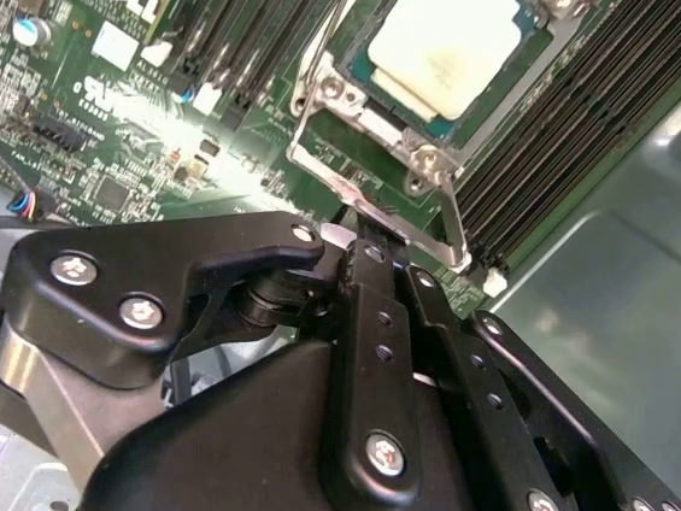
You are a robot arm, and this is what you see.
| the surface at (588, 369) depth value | 163 mm |
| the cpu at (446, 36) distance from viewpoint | 166 mm |
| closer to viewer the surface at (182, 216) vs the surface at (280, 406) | the surface at (280, 406) |
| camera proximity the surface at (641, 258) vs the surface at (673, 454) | the surface at (673, 454) |
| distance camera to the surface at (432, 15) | 162 mm |
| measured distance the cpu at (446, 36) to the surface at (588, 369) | 125 mm |
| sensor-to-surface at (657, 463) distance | 129 mm |
